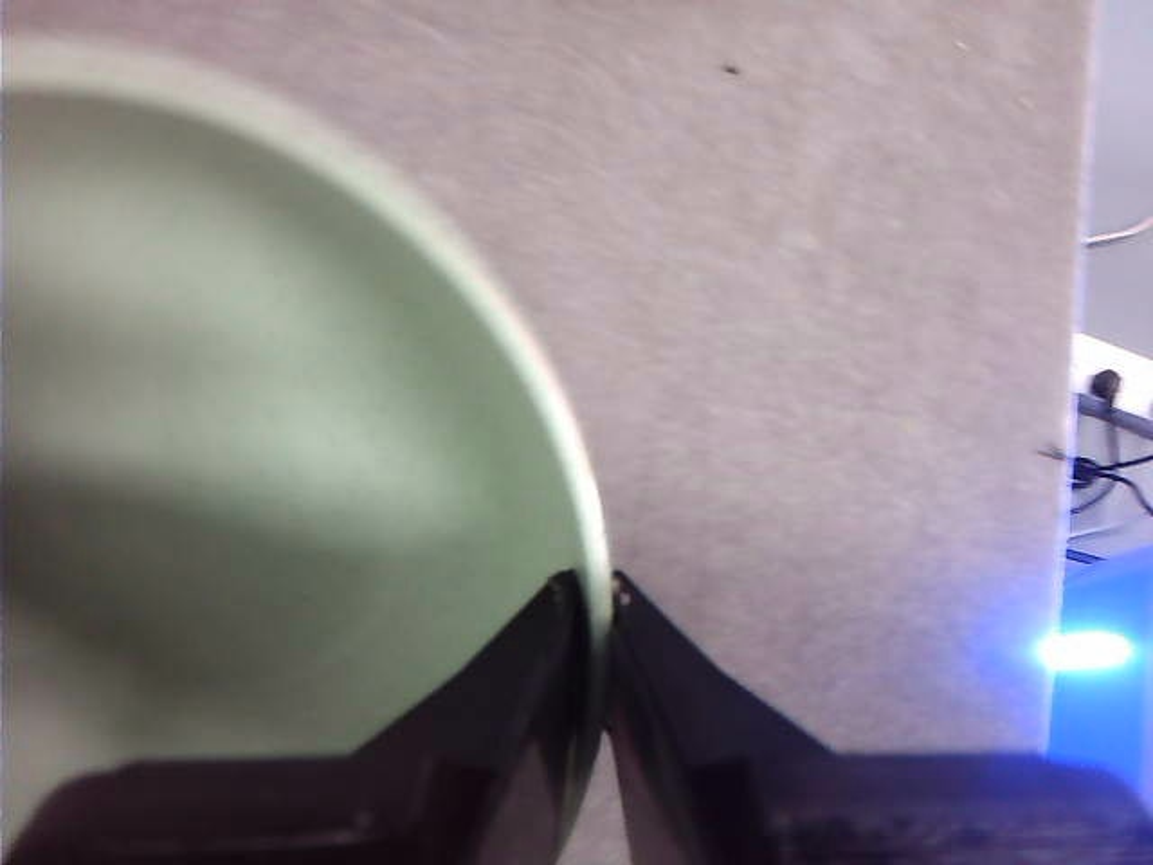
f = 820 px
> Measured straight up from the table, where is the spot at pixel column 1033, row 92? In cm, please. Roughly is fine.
~0 cm
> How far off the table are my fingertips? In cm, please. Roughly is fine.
~10 cm
